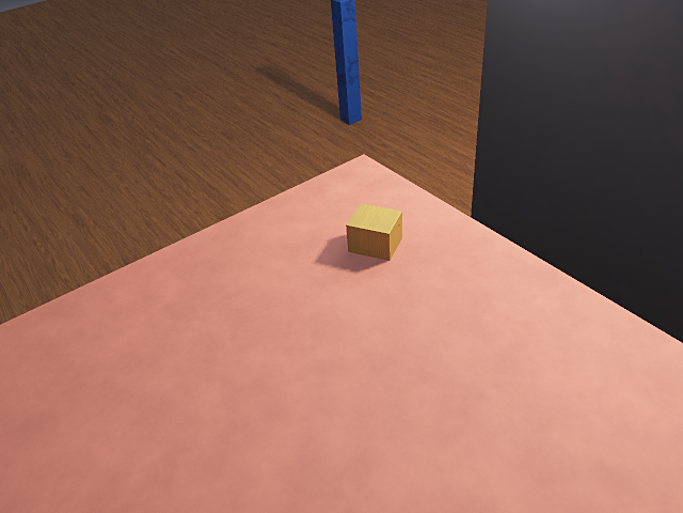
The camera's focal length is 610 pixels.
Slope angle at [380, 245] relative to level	90 deg
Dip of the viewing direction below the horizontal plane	40 deg
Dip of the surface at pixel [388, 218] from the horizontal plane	1 deg
